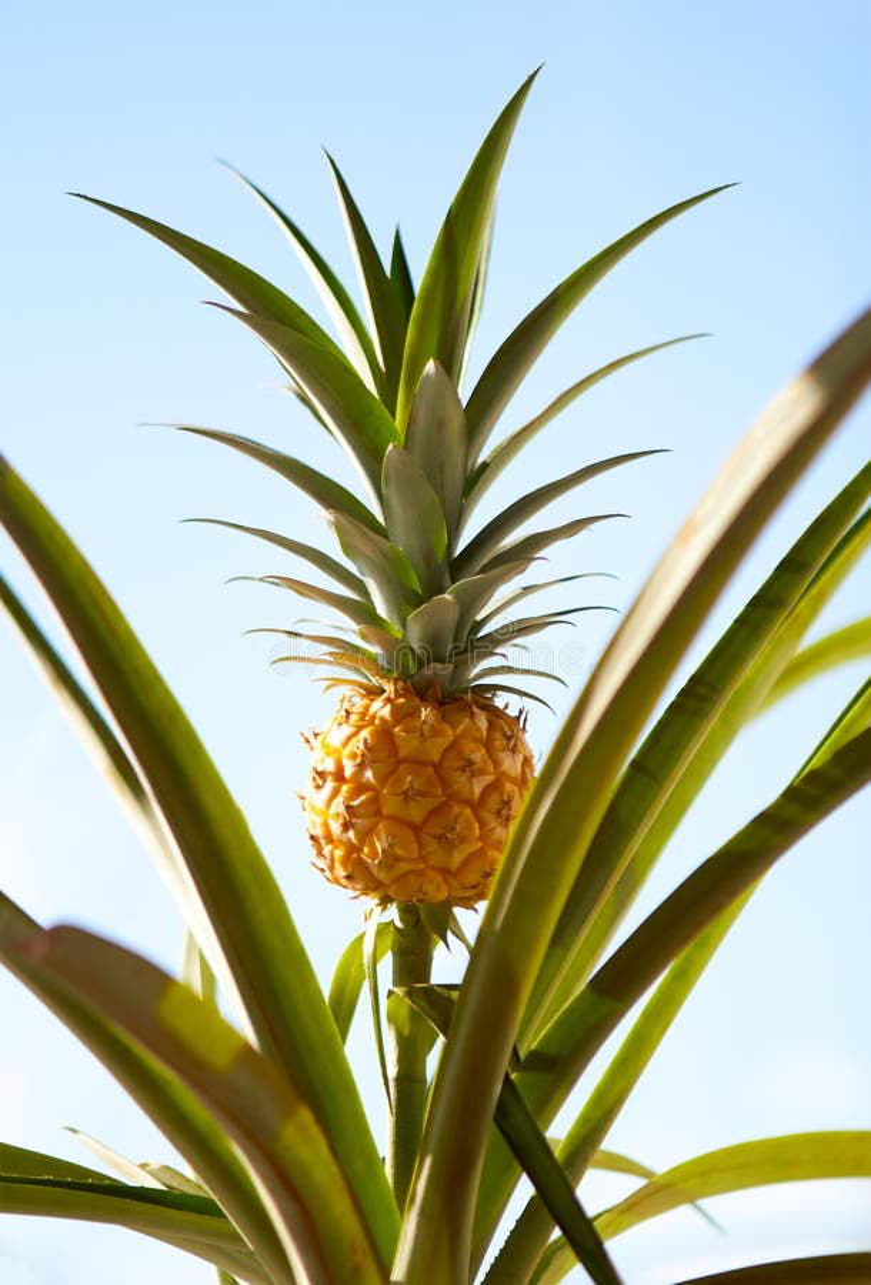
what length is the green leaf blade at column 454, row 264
Roughly 0.16 meters.
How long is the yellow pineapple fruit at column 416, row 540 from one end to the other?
I make the yellow pineapple fruit at column 416, row 540 about 0.33 meters.
